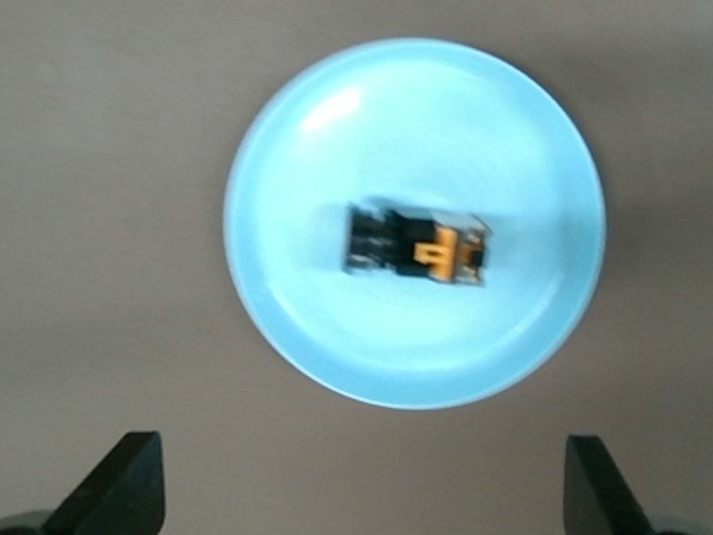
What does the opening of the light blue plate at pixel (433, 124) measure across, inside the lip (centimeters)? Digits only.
18

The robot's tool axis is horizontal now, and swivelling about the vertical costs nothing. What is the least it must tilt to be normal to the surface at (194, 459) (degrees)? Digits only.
90

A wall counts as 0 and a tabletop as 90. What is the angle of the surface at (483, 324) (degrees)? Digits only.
86

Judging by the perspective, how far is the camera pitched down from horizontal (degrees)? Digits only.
74

